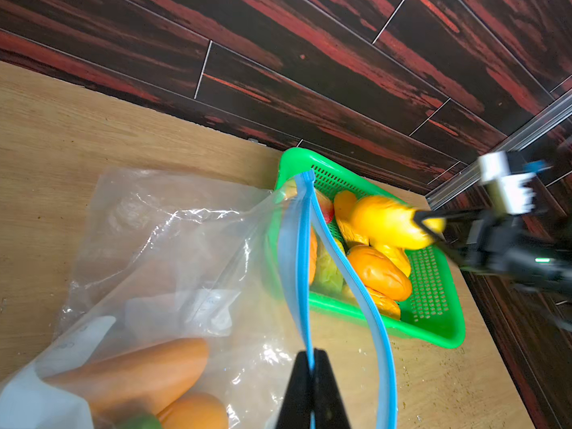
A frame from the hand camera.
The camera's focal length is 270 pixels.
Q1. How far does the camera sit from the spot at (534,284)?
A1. 263 mm

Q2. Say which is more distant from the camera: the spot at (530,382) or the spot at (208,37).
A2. the spot at (530,382)

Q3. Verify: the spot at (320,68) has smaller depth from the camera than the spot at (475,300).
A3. yes

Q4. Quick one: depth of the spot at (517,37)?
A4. 444 mm

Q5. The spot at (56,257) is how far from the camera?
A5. 313 mm

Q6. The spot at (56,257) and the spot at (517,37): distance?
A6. 752 mm

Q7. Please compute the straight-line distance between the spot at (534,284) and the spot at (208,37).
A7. 498 mm

